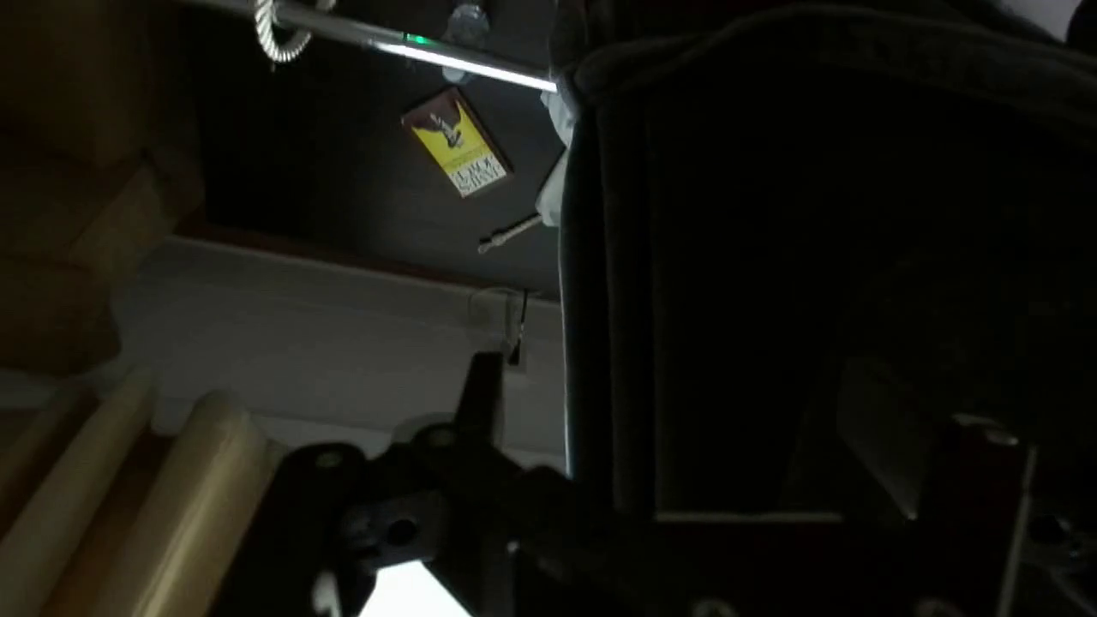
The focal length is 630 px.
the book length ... 18 centimeters.
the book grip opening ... 10 centimeters.
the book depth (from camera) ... 106 centimeters.
